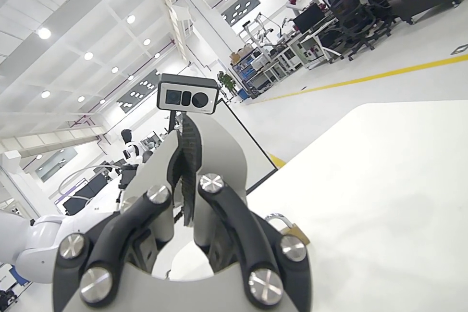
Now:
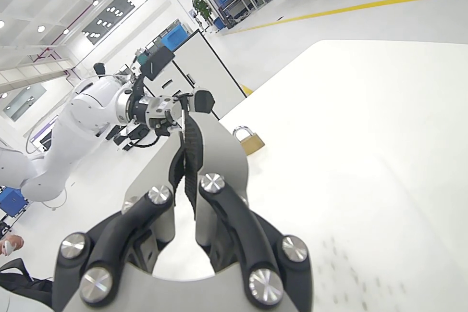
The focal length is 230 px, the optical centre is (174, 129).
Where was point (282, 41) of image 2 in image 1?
[310, 109]
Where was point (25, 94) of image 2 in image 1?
[57, 157]
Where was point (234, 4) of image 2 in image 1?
[256, 76]
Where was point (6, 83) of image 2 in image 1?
[42, 145]
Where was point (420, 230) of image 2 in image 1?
out of view
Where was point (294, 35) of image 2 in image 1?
[322, 104]
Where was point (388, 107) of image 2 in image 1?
out of view
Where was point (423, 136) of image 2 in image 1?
out of view
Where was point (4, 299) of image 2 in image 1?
out of view
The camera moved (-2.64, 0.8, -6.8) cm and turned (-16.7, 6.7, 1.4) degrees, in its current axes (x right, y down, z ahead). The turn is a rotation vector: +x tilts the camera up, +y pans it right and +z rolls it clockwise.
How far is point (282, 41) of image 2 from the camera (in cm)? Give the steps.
In image 1: (310, 109)
Lens distortion: small
With the camera's turn undone = (310, 109) rotated by (16.7, -6.7, -1.4) degrees = (283, 38)
Parallax in y = 38 - 41 = -3 px, too small to triangulate
Estimated depth ~ 326.8 cm
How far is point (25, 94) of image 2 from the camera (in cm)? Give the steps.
In image 1: (57, 157)
Lens distortion: too large to triangulate
Estimated depth ~ 622.0 cm
